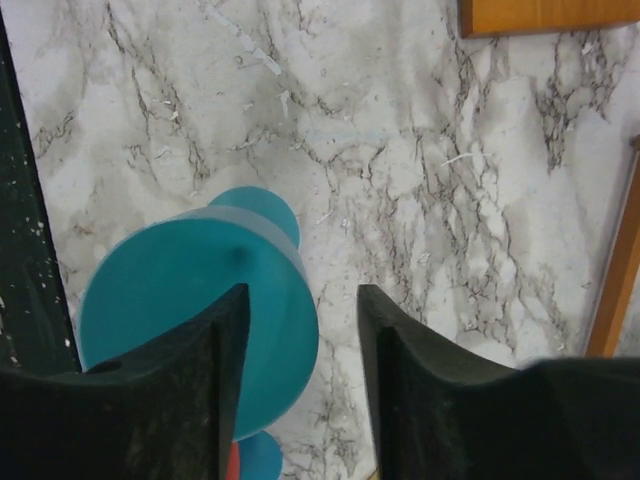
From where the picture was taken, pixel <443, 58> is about 27.7 cm away.
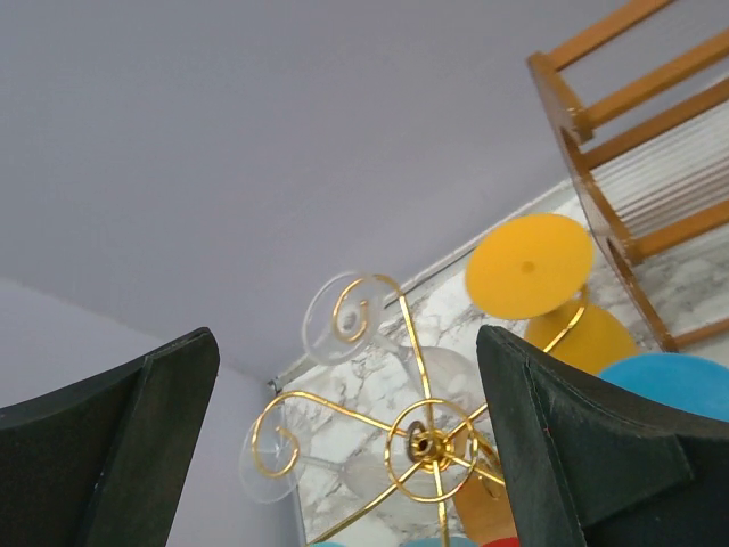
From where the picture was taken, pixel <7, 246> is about 52.1 cm away.
